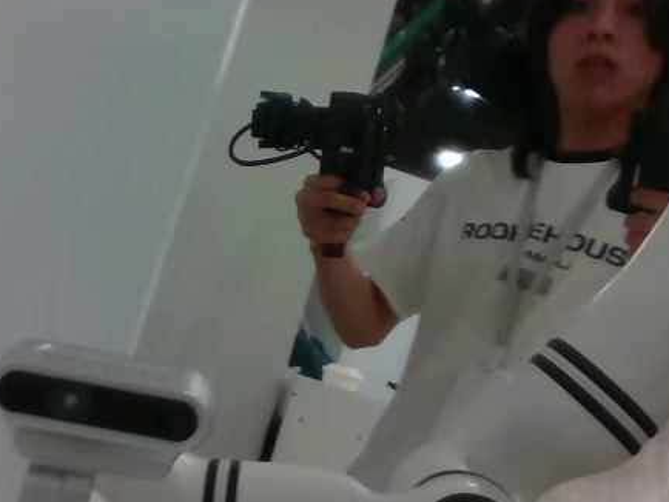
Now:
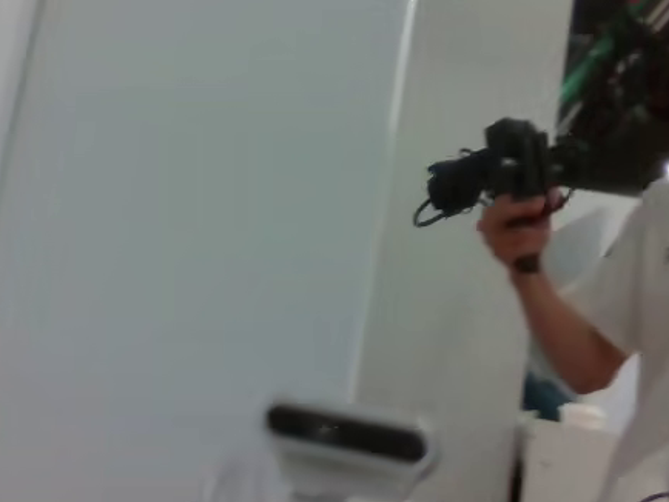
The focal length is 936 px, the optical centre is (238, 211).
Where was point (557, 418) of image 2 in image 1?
[319, 377]
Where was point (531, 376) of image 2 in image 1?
[302, 334]
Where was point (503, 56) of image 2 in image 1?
[331, 11]
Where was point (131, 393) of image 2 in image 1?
out of view
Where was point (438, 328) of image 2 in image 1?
[224, 274]
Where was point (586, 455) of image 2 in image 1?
[343, 413]
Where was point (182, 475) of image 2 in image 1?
out of view
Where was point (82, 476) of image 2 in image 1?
out of view
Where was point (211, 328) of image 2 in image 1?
out of view
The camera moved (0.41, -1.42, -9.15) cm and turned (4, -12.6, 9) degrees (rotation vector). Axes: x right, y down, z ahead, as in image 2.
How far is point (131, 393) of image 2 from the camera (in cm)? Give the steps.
Match in image 1: out of view, so can't triangulate
Depth by eye ≈ 91.8 cm
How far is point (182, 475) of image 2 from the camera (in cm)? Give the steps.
Match in image 1: out of view, so can't triangulate
Depth by eye ≈ 90.5 cm
